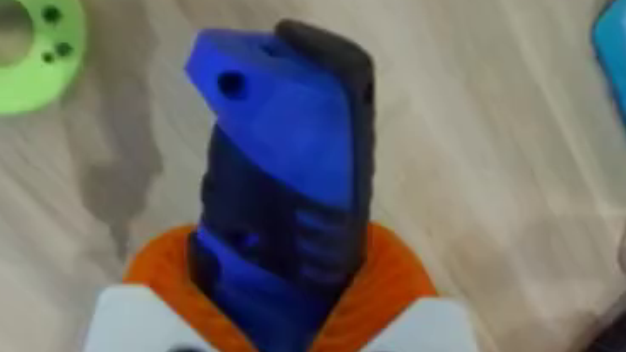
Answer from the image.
> Guess how far pixel column 356, row 29 is from the lens. Measure in meters. Number only.
0.413
> Guess how far pixel column 142, row 92 is from the lens. Measure in meters. Number only.
0.365
> Guess how far pixel column 431, row 230 is from the lens. Measure in meters. Number only.
0.483
> Guess how far pixel column 475, row 295 is from the lens. Measure in meters. Number only.
0.522
> Guess how far pixel column 548, row 2 is from the lens. Measure in meters. Number only.
0.472
> Guess how far pixel column 560, row 271 is from the lens. Measure in meters. Number only.
0.555
> Determine the distance from pixel column 142, row 92 to pixel column 475, row 295. Measure in meters. Number only.
0.319
